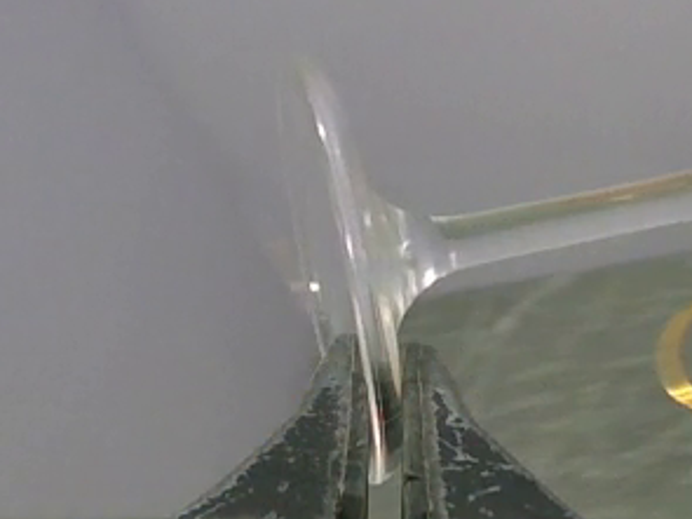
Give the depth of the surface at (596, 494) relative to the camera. The camera is 665 millimeters from the surface at (596, 494).
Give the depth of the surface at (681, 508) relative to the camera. The camera is 635 millimeters from the surface at (681, 508).
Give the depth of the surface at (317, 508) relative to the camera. The camera is 83 millimeters from the surface at (317, 508).
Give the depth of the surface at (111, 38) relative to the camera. The camera is 574 millimeters from the surface at (111, 38).
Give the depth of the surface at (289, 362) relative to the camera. The camera is 730 millimeters from the surface at (289, 362).
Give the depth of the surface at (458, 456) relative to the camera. The camera is 96 millimeters from the surface at (458, 456).
